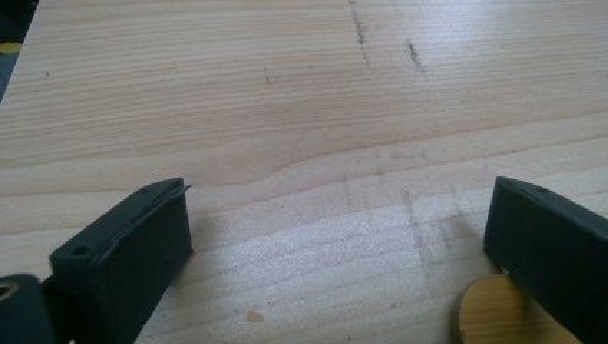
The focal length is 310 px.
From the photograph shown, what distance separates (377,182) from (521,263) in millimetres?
46

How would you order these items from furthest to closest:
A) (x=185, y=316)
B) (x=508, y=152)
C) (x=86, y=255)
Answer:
(x=508, y=152) > (x=185, y=316) > (x=86, y=255)

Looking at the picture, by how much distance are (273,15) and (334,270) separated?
0.118 m

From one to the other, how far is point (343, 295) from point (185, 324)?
0.045 meters

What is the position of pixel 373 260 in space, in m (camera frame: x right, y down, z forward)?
(0.021, 0.027, 0.095)

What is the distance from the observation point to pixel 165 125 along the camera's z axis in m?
0.118

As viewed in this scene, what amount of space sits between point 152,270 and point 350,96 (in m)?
0.092

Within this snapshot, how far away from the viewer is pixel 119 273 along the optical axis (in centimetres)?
5.8

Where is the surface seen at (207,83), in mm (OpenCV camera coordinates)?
(-40, -36, 127)

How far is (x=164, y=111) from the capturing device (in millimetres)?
121

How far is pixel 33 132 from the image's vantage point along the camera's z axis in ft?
0.384

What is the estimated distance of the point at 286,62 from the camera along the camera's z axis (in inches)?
5.21

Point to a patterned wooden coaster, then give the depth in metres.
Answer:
(494, 320), 0.081 metres

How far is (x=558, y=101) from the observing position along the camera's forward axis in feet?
0.401

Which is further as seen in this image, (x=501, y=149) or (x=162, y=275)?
(x=501, y=149)

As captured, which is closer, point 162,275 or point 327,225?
point 162,275

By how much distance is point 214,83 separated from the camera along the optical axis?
0.418 ft

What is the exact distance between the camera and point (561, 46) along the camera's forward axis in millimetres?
136
